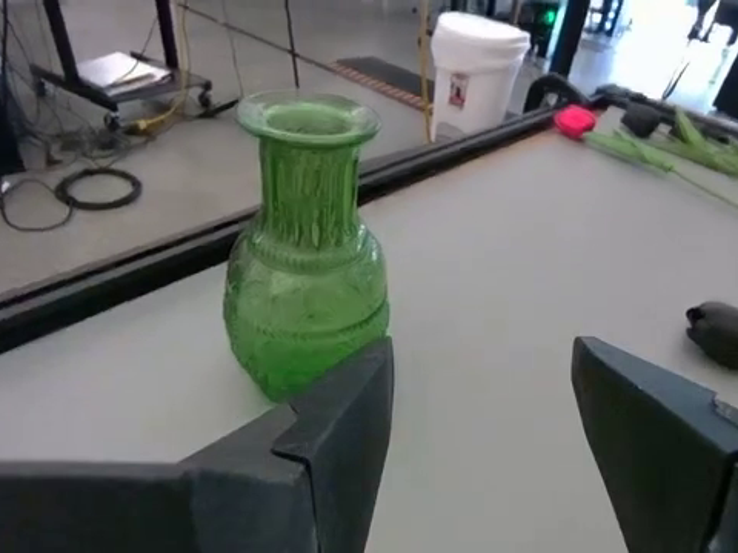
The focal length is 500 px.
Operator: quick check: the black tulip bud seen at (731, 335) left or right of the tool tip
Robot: right
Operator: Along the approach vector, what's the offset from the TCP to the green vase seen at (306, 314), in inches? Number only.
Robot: 3.2
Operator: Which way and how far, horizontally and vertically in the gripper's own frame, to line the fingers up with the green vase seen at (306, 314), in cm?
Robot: 6.2 left, 2.3 down
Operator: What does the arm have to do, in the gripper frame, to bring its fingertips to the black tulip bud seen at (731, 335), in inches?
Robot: 6.5 right, 3.0 down, 6.8 forward
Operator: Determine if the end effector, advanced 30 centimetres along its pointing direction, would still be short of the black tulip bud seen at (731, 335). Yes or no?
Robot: no
